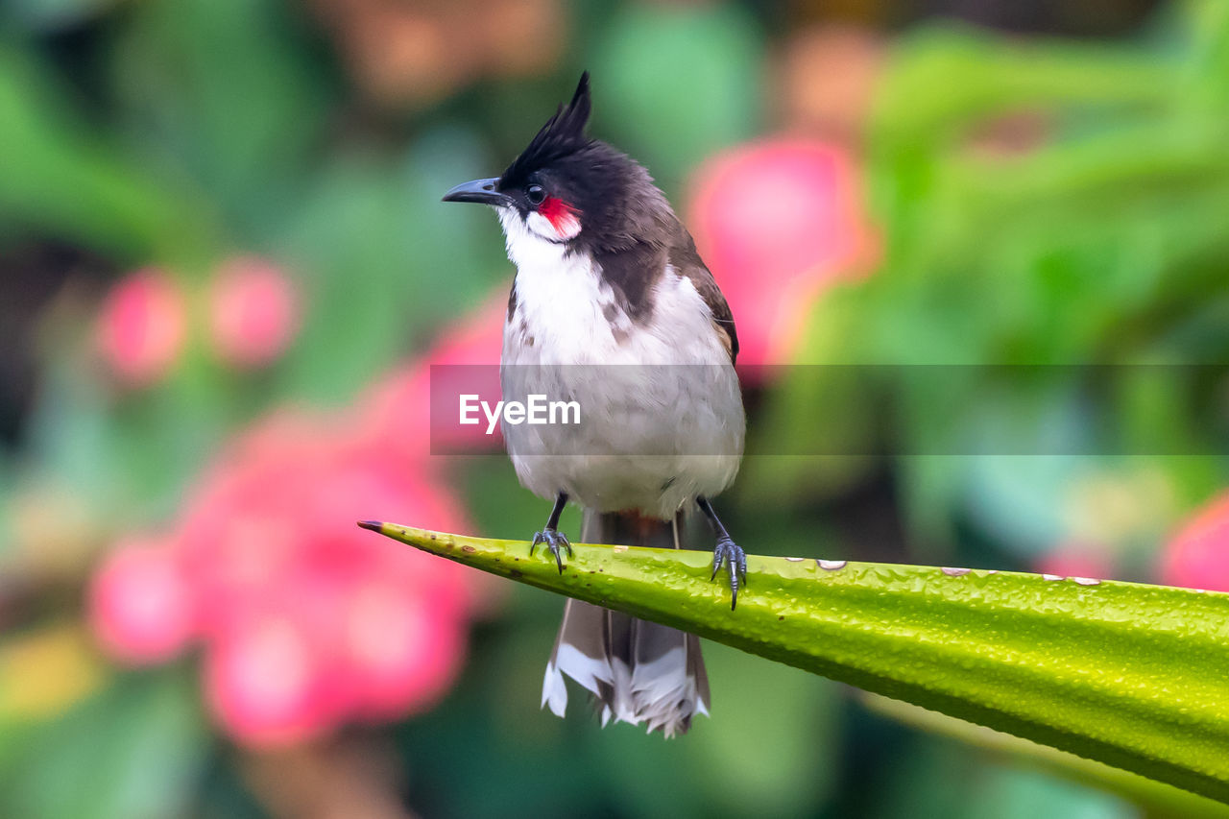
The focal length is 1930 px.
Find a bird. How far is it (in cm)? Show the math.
Location: (626, 391)
Edges: (582, 77), (665, 735)
Apparent span = √((665 - 582)² + (735 - 77)²) = 663 px
Physical span ≈ 17.8 cm
Depth = focal length · physical span / apparent span = 1930 · 17.8 / 663 = 51.8 cm
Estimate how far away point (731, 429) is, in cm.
54.1
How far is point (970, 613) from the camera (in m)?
0.407
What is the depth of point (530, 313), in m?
0.513
